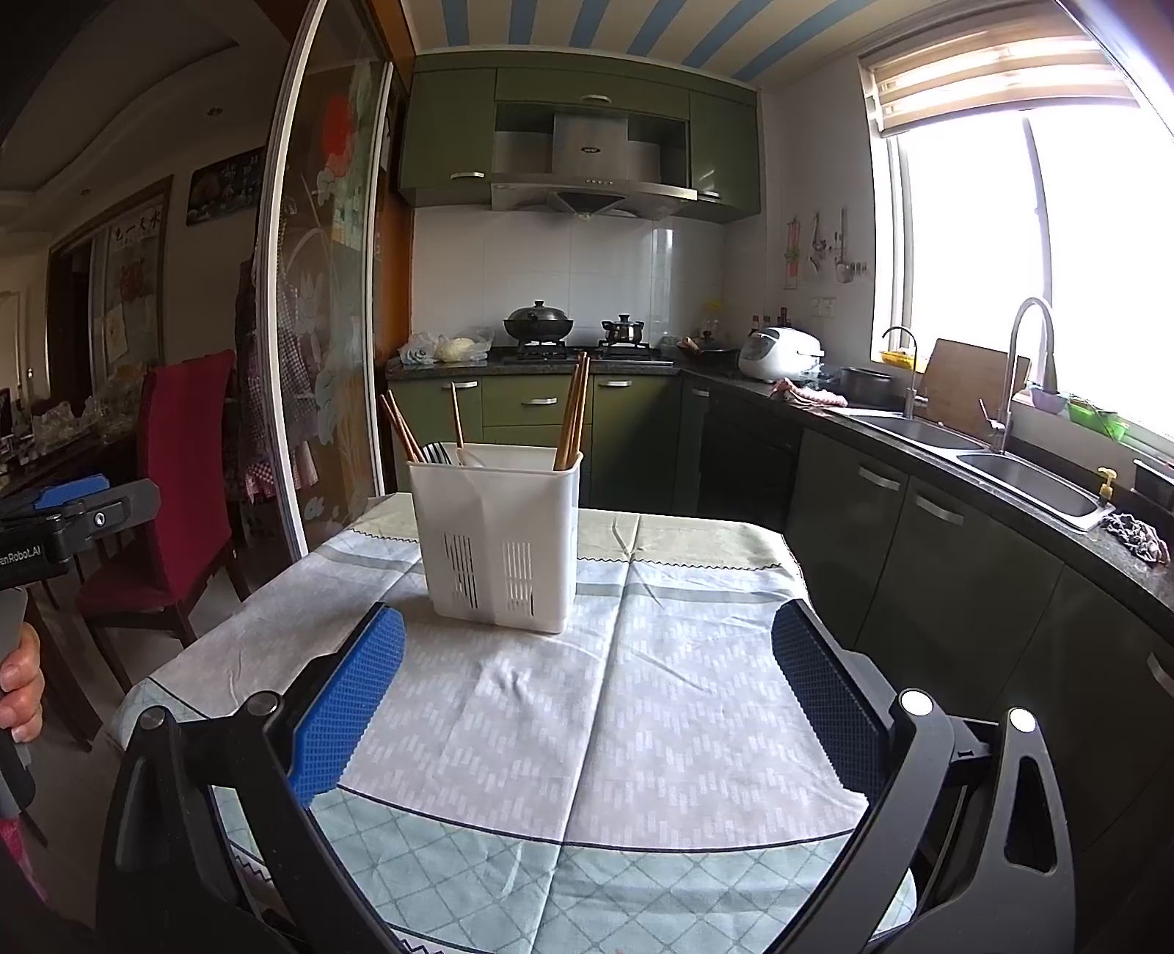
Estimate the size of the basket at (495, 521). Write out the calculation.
Physical size ≈ 16.3 cm
Edges: (487, 622), (495, 445)
Apparent size = √((495 - 487)² + (622 - 445)²) = 177 px
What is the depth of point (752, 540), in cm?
57.0
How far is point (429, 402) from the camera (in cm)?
178.3
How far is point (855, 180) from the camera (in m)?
1.27
